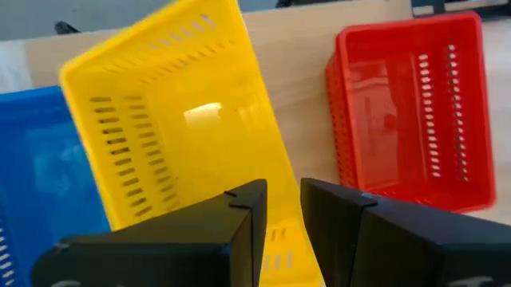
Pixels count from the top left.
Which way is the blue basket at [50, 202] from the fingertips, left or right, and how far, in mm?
Left 185 mm.

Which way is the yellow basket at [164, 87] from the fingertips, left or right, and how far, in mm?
Left 84 mm.

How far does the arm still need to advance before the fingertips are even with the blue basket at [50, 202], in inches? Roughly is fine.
4 in.

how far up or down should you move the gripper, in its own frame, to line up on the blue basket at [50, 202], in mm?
Down 63 mm.

